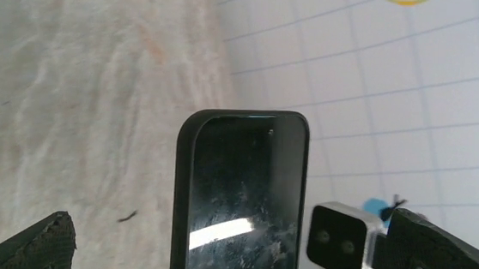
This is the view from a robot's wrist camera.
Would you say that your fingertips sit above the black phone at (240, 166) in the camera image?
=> no
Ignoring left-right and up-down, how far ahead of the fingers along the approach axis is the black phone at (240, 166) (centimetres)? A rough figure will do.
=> about 4 cm
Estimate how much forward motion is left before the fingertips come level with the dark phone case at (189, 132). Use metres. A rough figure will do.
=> about 0.04 m
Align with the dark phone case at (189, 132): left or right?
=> left
